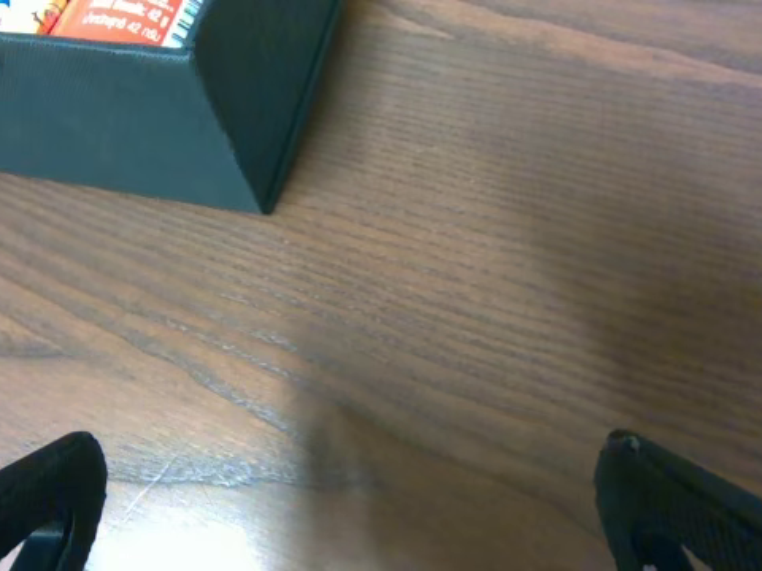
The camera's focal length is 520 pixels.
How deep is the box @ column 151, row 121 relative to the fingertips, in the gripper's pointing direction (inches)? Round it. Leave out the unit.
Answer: 3
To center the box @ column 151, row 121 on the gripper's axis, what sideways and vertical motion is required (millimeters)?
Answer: 58 left, 52 up
